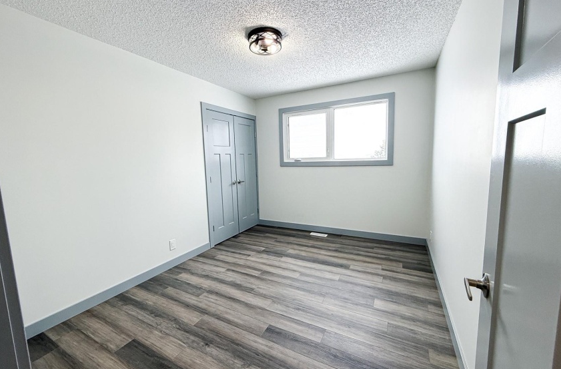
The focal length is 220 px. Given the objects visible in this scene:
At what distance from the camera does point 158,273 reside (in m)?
2.64

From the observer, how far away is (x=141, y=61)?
2.42 meters

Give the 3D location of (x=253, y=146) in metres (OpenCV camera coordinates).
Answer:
(-0.53, -0.76, 4.34)

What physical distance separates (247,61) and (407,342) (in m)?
3.07

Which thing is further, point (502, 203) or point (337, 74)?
point (337, 74)

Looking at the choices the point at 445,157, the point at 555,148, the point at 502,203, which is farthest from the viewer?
the point at 445,157

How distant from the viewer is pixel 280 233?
13.1ft

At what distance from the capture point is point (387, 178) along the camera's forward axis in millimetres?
3336

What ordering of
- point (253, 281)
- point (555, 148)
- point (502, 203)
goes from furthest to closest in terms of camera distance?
1. point (253, 281)
2. point (502, 203)
3. point (555, 148)

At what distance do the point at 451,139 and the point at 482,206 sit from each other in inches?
38.2

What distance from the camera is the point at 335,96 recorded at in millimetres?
3574

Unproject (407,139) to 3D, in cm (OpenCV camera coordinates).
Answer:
(184, -65, 315)

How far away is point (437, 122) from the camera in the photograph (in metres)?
2.61

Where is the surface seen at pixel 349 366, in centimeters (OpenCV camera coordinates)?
(44, 116, 140)

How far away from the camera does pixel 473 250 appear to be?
47.9 inches

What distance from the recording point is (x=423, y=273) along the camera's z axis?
8.02 ft

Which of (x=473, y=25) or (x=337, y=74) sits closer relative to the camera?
(x=473, y=25)

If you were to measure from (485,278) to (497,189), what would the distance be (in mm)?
301

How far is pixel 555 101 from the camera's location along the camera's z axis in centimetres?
39

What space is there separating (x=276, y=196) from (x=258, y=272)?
191 cm

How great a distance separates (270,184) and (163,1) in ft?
10.3

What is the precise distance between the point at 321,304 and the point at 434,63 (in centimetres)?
318

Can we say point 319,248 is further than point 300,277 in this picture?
Yes
